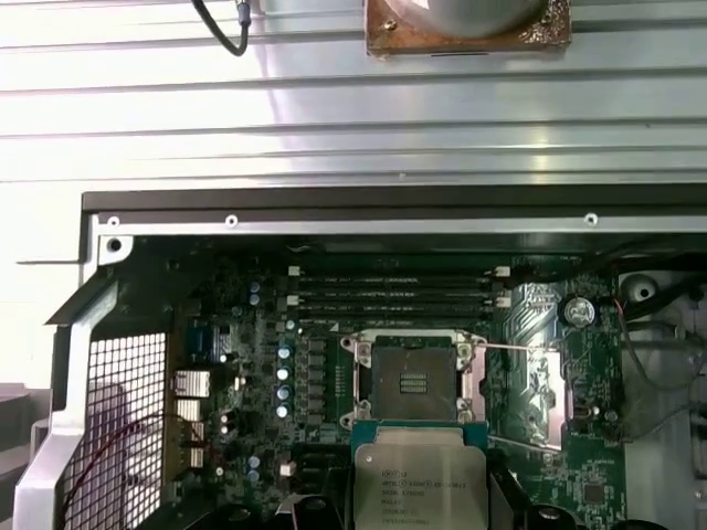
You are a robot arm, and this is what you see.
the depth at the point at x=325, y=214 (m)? 0.171 m
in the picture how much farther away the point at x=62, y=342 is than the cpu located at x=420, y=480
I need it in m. 0.046 m
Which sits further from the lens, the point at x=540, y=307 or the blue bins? No blue bins in view, so I can't say.
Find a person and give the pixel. I don't see the person anywhere in the frame.
